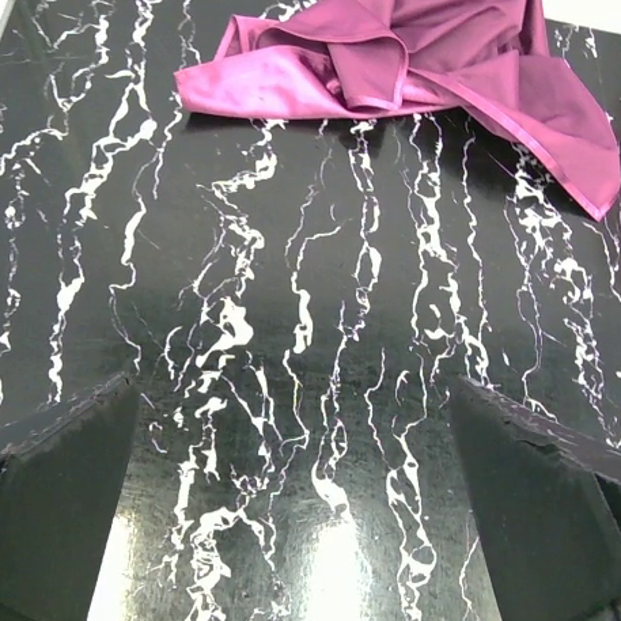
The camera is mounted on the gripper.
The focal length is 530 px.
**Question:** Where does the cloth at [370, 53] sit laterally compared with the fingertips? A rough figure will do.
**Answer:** right: 6 centimeters

